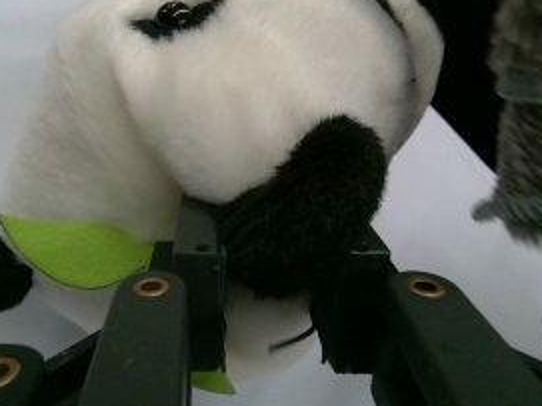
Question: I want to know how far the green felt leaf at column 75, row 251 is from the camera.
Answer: 12.3 centimetres

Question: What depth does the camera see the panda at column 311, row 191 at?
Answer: 10.6 centimetres

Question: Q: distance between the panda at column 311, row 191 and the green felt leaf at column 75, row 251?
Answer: 7.1 centimetres

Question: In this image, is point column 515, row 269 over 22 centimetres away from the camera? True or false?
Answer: true

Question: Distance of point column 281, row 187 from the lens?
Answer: 11.0 centimetres

